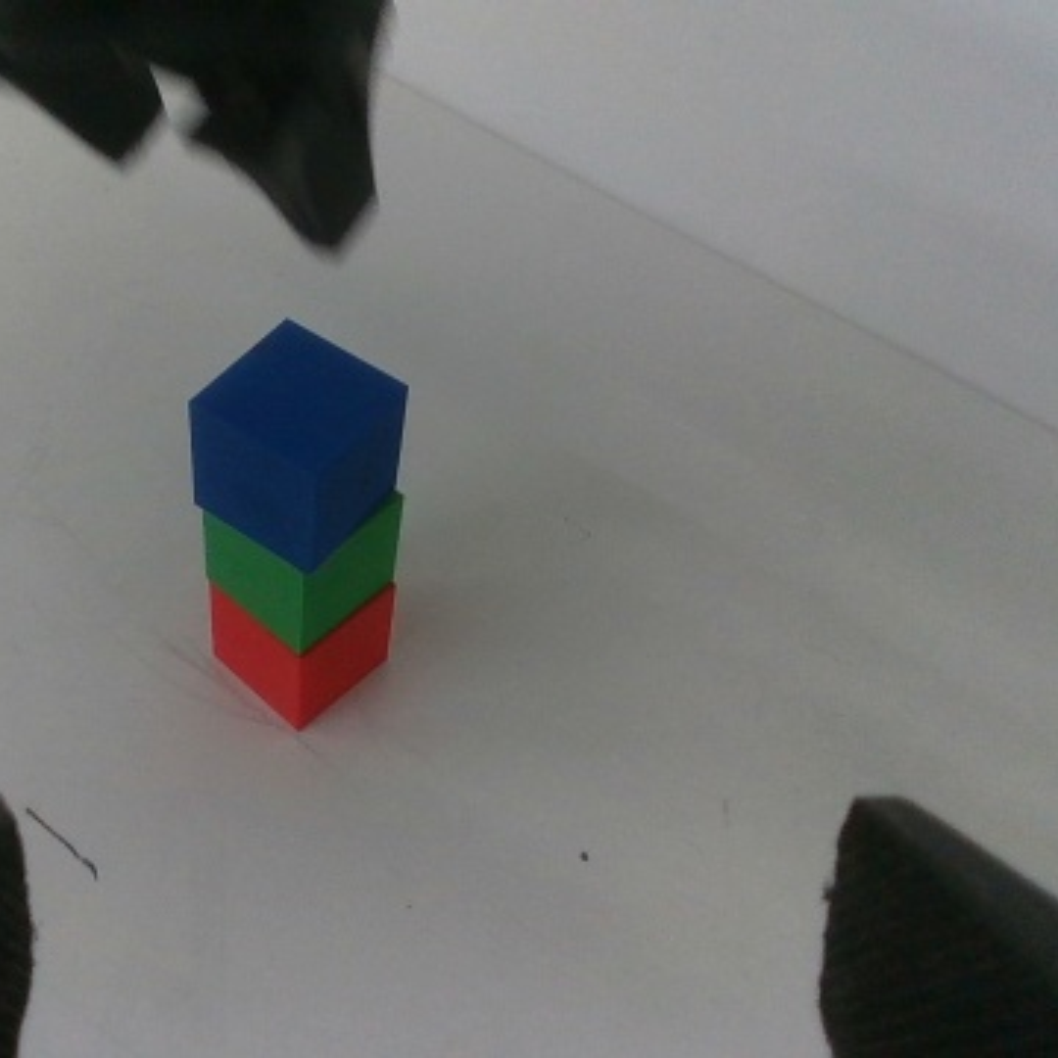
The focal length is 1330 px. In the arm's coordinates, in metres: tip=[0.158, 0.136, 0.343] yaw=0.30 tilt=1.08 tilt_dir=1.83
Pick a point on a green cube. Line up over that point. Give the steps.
Green cube: at (295, 601)
Spot straight below the gripper: below the image
Error right in the image ≈ -0.013 m
Error up in the image ≈ 0.226 m
Image right, in the arm's axes = (cos(yaw), sin(yaw)) = (cos(0.30), sin(0.30)) = (0.955, 0.296)
Image up, in the arm's axes = (-sin(yaw), cos(yaw)) = (-0.296, 0.955)
Move = error right · image right + error up · image up = -0.013 · (0.955, 0.296) + 0.226 · (-0.296, 0.955) = (-0.079, 0.212) m
Goal = tip + move = (0.158, 0.136) + (-0.079, 0.212) = (0.079, 0.348) m
Length of the move = √((-0.079)² + 0.212²) = 0.226 m
Lined up before moving (within 0.02 m)? 0.226 ≥ 0.02, so no
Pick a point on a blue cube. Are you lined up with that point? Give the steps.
Blue cube: at (295, 421)
Spot straight below the gripper: below the image
Error right in the image ≈ -0.016 m
Error up in the image ≈ 0.242 m
Image right, in the arm's axes = (cos(yaw), sin(yaw)) = (cos(0.30), sin(0.30)) = (0.955, 0.296)
Image up, in the arm's axes = (-sin(yaw), cos(yaw)) = (-0.296, 0.955)
Move = error right · image right + error up · image up = -0.016 · (0.955, 0.296) + 0.242 · (-0.296, 0.955) = (-0.087, 0.226) m
Goal = tip + move = (0.158, 0.136) + (-0.087, 0.226) = (0.071, 0.362) m
Length of the move = √((-0.087)² + 0.226²) = 0.242 m
Lined up (within 0.02 m)? 0.242 ≥ 0.02, so no
